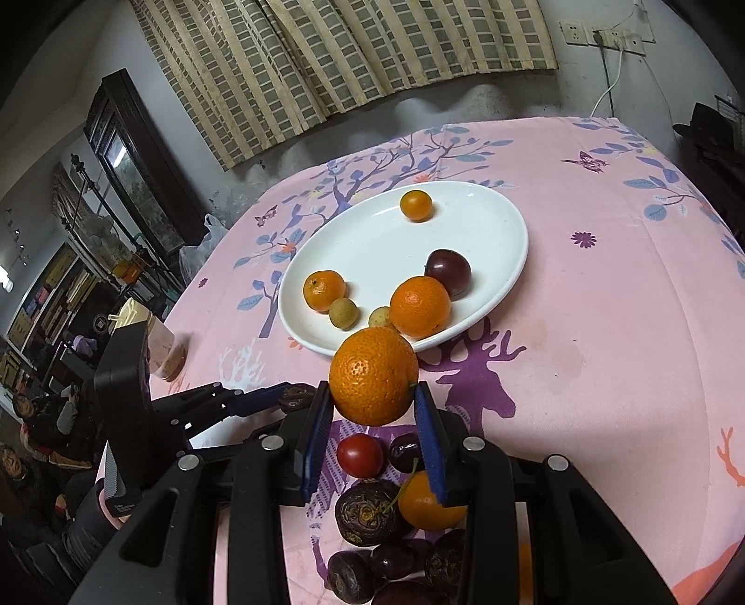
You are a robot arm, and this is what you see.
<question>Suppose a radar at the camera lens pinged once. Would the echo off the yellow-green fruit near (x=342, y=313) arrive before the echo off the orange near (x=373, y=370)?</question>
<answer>no</answer>
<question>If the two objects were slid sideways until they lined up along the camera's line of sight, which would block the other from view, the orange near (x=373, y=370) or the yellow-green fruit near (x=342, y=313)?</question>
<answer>the orange</answer>
